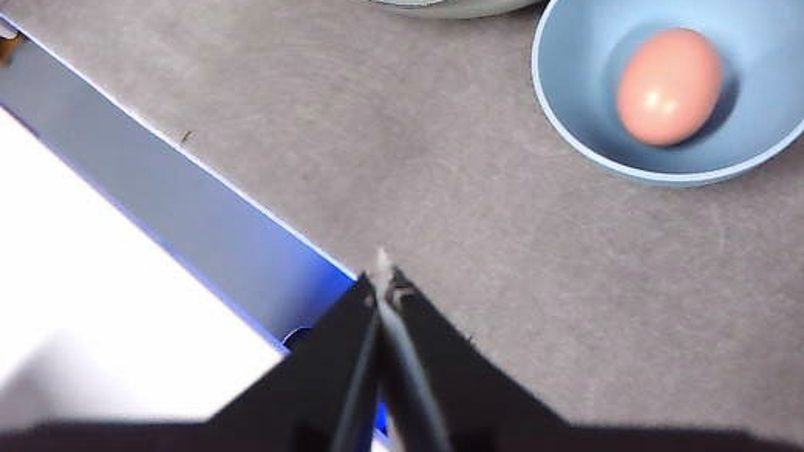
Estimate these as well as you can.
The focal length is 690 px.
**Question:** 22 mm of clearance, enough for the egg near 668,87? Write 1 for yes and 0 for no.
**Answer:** 0

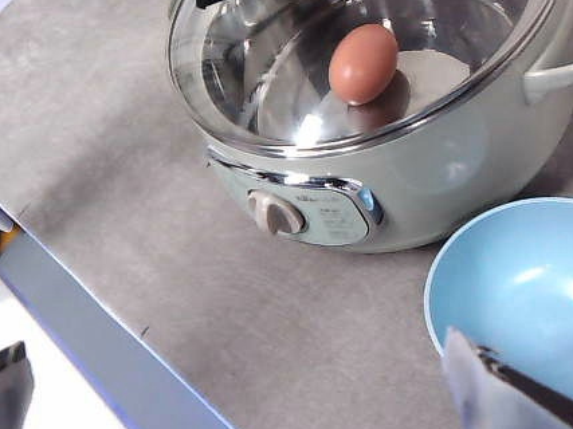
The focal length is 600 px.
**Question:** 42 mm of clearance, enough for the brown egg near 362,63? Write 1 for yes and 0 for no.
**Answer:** 0

